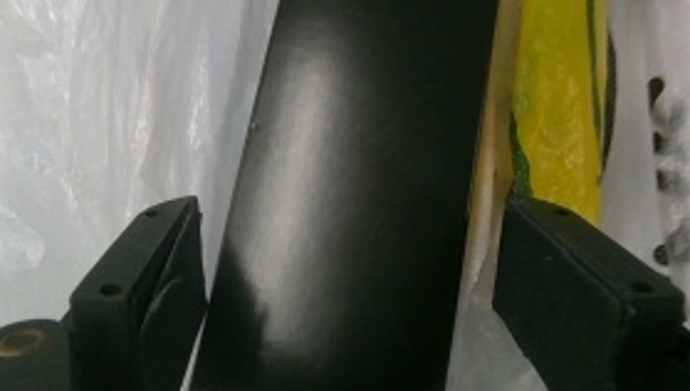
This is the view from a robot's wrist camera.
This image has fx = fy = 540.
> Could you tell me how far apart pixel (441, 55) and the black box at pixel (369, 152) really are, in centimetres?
I get 2.7 cm.
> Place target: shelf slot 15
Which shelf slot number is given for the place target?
Slot 15
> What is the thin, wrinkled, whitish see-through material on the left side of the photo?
It looks like plastic wrapping or a plastic bag.
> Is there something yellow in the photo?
Yes, there is something yellow near the top right.
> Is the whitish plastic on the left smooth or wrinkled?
Wrinkled
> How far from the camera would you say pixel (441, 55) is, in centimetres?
It's about 12.0 cm away.
